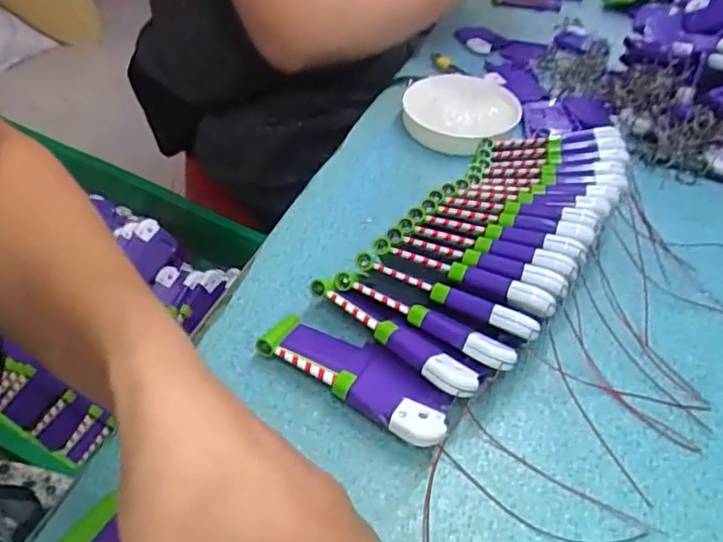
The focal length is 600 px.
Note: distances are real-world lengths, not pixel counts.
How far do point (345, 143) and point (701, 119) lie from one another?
0.335 meters

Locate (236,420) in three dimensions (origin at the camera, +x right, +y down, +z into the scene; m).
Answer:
(-0.046, 0.055, 0.223)

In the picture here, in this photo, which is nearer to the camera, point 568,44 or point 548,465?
point 548,465

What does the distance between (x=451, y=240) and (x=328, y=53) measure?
432 mm

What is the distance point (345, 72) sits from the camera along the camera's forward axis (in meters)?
0.776

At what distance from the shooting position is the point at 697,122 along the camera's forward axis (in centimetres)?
56.4

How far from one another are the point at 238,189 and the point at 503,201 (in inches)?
20.20

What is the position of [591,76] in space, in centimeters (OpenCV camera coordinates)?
(25.5, -21.5, 66.3)

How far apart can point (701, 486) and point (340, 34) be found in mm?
585

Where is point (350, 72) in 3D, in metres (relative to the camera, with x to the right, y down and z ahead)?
(-0.015, -0.258, 0.777)

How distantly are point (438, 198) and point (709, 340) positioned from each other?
0.683 ft

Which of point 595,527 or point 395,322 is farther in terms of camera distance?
point 395,322

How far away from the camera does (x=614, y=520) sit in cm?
31.1

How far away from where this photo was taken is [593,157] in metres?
0.474

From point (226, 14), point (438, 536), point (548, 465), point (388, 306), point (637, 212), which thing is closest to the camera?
point (438, 536)

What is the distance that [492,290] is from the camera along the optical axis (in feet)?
1.189

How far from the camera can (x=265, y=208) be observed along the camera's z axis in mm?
860

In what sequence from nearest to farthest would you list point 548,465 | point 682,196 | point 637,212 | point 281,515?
point 281,515
point 548,465
point 637,212
point 682,196

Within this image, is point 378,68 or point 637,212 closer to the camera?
point 637,212

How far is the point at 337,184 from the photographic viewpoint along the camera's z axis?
50.4 cm

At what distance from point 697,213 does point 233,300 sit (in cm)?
39.5

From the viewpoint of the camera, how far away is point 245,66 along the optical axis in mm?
815

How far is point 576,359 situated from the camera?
1.252ft
